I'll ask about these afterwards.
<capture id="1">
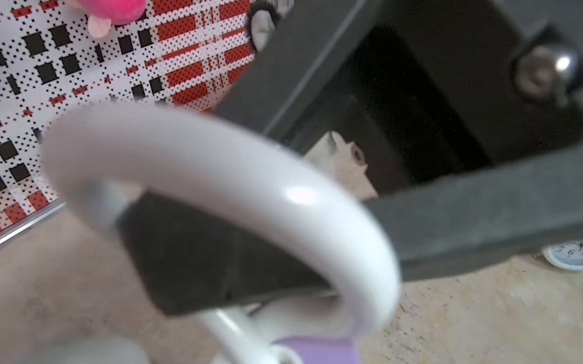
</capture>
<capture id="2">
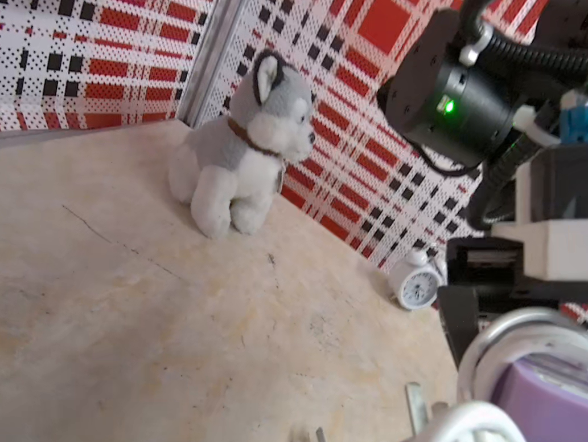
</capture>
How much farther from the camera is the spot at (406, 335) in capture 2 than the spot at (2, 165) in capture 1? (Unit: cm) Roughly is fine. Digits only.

13

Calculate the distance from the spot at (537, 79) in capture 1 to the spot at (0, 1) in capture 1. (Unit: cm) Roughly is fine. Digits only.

51

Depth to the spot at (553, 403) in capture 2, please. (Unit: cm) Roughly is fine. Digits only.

11

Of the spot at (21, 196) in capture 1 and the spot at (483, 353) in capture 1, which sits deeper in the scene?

spot at (21, 196) in capture 1

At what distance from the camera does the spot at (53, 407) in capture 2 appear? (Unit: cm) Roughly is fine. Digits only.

29

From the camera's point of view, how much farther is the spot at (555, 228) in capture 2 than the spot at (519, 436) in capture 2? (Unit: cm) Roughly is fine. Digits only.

3

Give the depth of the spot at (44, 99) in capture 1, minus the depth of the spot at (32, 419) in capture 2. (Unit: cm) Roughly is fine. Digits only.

19

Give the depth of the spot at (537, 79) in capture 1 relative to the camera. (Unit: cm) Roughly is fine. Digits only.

6

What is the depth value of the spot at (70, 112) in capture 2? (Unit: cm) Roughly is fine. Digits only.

62

